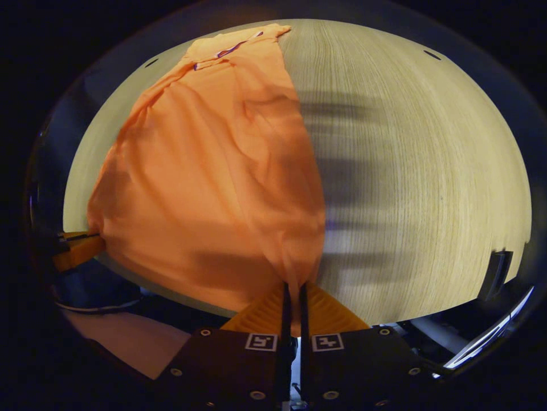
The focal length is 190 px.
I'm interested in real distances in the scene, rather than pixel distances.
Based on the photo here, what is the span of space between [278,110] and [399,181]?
13.5cm

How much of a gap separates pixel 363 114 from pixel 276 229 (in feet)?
0.498

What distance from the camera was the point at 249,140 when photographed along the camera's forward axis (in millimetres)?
153

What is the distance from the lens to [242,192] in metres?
0.146

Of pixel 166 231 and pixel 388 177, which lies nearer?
pixel 388 177

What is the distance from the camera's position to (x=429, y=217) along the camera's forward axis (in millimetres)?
120

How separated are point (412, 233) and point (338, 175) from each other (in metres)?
0.088

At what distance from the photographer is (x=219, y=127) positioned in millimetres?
161

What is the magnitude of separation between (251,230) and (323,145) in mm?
102

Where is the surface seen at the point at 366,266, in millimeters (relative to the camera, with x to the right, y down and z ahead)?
(75, 57, 127)

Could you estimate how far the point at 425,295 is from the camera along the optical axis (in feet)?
0.355

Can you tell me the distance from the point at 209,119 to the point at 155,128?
8.8 cm

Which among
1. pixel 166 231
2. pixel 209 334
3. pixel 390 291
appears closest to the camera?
pixel 209 334

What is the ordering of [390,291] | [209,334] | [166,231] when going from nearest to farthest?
[209,334] < [390,291] < [166,231]

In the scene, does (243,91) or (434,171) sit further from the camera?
(243,91)

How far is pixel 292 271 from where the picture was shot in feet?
0.445

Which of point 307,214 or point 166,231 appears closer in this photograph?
point 307,214

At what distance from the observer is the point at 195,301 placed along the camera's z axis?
15.9 cm

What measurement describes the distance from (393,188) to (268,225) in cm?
11.2

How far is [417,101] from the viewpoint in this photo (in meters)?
0.136

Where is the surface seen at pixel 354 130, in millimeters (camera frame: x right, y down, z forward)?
(73, -80, 146)

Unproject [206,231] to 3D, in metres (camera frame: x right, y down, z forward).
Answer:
(-0.060, 0.026, 0.154)

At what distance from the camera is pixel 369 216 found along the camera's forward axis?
0.133 m
